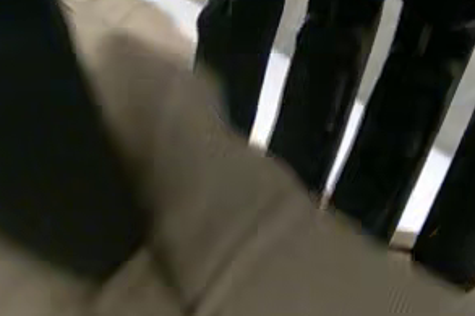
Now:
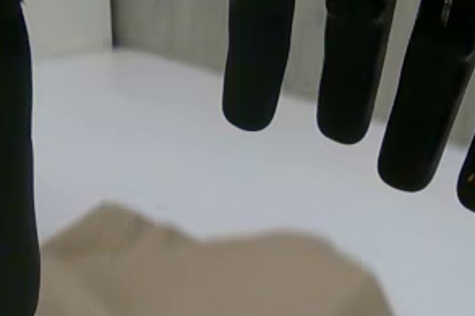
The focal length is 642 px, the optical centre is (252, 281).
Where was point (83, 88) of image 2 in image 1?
out of view
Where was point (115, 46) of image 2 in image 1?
out of view
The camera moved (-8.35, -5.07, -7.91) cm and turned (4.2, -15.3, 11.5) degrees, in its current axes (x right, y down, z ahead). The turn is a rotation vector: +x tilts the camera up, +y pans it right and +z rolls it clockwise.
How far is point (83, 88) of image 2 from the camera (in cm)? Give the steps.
Match in image 1: out of view, so can't triangulate
Depth ≈ 80.4 cm
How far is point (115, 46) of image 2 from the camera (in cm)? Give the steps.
Match in image 1: out of view, so can't triangulate
Depth ≈ 96.7 cm
